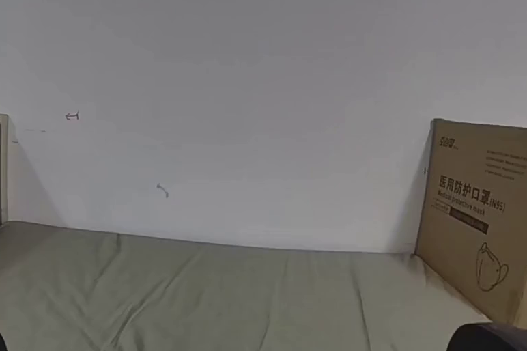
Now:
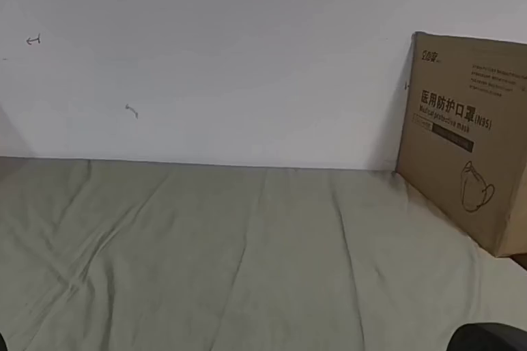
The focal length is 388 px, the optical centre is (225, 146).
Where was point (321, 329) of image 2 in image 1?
out of view
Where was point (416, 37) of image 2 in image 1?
[435, 123]
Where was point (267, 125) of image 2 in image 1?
[292, 209]
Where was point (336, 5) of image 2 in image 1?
[358, 95]
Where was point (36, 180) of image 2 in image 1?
[67, 249]
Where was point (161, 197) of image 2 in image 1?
[188, 274]
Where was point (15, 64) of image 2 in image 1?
[53, 137]
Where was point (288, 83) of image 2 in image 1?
[312, 169]
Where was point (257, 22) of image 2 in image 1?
[284, 110]
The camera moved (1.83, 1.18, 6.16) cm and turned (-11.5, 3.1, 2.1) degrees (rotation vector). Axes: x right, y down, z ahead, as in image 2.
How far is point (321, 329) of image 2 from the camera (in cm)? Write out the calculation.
In image 1: out of view, so can't triangulate
Depth by eye ≈ 54.6 cm
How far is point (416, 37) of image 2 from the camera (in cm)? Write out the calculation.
In image 1: (435, 123)
Lens distortion: too large to triangulate
Depth by eye ≈ 119.5 cm
